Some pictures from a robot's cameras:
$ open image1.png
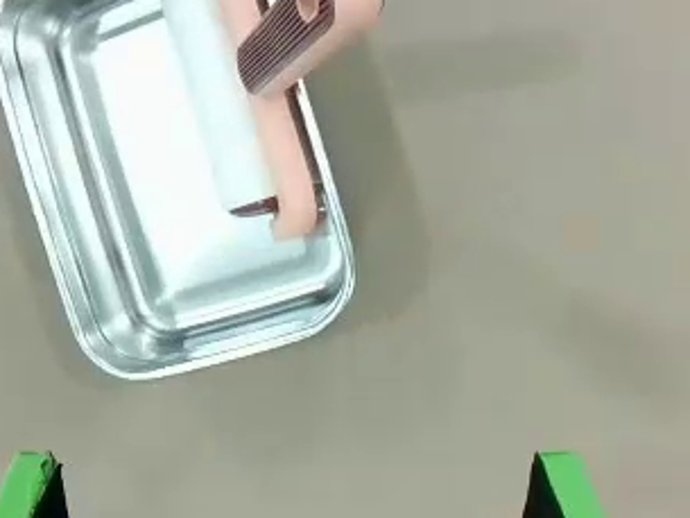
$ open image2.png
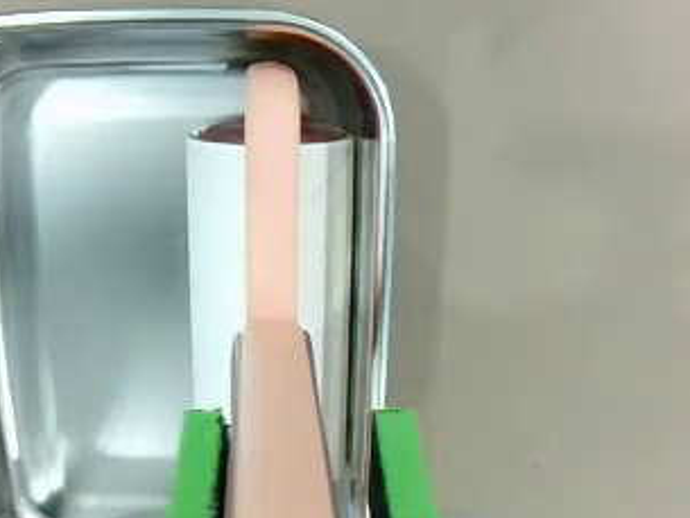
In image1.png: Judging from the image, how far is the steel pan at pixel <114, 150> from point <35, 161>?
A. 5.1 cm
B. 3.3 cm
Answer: A.
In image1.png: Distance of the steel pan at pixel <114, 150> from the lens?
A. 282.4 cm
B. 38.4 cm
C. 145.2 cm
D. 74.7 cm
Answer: B.
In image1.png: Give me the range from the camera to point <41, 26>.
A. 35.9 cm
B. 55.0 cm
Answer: A.
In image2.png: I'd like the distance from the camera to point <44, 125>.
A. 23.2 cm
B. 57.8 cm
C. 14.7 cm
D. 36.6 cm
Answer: A.
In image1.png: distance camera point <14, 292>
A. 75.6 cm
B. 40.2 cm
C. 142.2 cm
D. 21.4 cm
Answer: B.
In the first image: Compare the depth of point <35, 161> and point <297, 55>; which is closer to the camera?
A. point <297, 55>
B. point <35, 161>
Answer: A.
